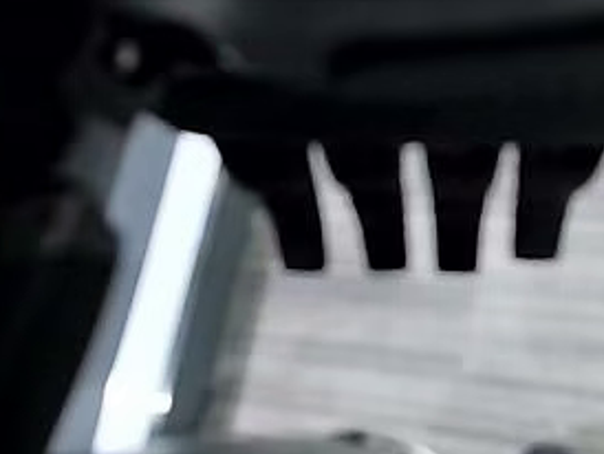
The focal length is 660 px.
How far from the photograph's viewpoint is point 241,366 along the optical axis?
2.380ft

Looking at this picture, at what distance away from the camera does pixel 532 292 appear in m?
0.599

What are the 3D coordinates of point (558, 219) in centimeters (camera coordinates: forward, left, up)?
(11.0, -4.4, 0.2)

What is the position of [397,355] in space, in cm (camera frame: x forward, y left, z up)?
(65.3, -9.4, -12.8)

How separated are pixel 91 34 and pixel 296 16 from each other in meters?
0.019

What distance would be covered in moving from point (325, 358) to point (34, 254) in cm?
63.6

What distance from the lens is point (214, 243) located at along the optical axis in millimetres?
649

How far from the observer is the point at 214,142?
0.083 metres

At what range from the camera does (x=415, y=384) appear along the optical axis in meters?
0.635

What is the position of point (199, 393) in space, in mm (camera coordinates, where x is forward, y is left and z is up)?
(651, 92, -156)

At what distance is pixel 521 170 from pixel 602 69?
0.050 meters

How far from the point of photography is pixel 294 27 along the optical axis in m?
0.058

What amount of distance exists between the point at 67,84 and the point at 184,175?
613mm

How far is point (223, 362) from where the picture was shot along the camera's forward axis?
69.0cm

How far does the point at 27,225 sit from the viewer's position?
7.5cm

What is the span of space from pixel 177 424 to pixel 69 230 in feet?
1.908

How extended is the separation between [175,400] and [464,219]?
54.4 cm

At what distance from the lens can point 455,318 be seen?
2.076 feet
